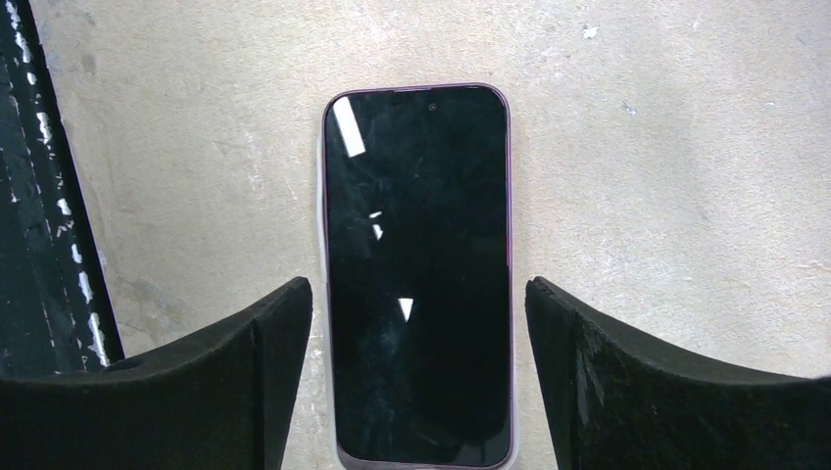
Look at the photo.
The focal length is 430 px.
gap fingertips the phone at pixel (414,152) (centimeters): 5
